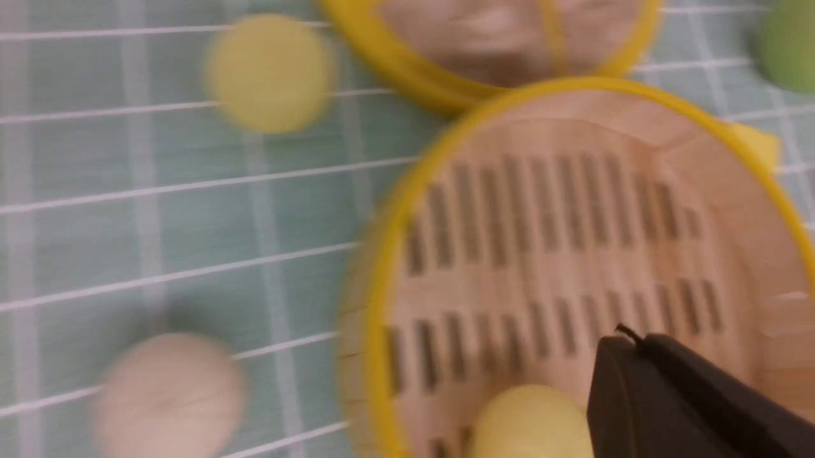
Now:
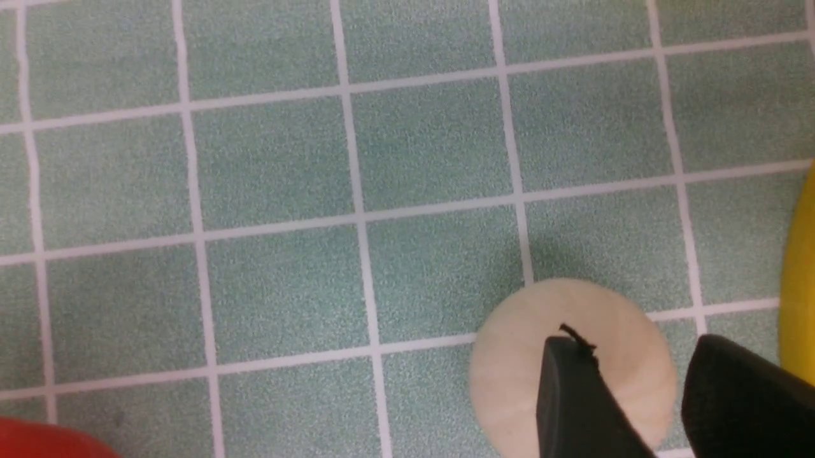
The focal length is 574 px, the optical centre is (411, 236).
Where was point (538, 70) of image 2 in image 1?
[163, 192]
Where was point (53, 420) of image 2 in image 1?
out of view
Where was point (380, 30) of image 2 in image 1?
[42, 166]
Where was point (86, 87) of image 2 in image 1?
out of view
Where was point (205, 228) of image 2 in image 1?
out of view
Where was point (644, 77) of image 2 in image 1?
[238, 196]
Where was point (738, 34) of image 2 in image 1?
[298, 168]
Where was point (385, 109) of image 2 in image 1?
[45, 222]
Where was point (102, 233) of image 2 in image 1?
out of view
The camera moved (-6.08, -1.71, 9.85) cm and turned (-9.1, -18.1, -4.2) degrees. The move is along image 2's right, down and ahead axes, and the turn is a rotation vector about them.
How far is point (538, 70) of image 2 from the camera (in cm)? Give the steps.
In image 1: (163, 192)
Lens distortion: small
Corrected for the turn = (163, 192) rotated by (9.1, 18.1, 4.2) degrees = (361, 94)
Disparity in x = 361 - 538 = -177 px
Pixels from centre = 361 - 411 = -50 px
Depth = (focal length * move right - pixels from centre * move ahead) / disparity = (574 * (-6.08) - (-50) * 9.85) / (-177) = (-3489.92 - (-492.5)) / (-177) = -2997.42 / (-177) = 16.9 cm
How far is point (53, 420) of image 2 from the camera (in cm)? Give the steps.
In image 1: out of view, so can't triangulate
Depth ~ 16.7 cm
